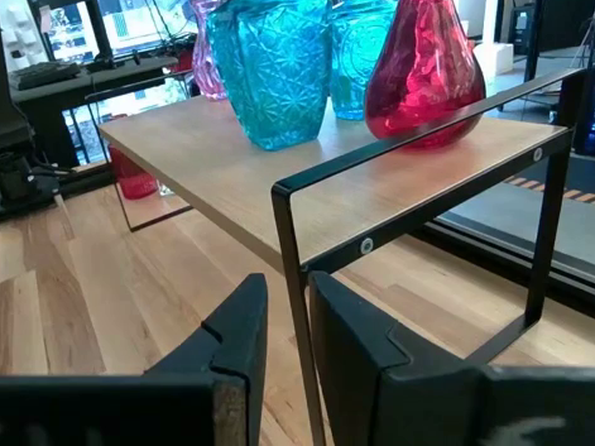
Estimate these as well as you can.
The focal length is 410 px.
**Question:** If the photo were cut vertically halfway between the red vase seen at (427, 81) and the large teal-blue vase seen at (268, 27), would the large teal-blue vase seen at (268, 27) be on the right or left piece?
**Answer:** left

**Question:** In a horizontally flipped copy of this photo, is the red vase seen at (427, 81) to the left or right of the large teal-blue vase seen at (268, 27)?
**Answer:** left

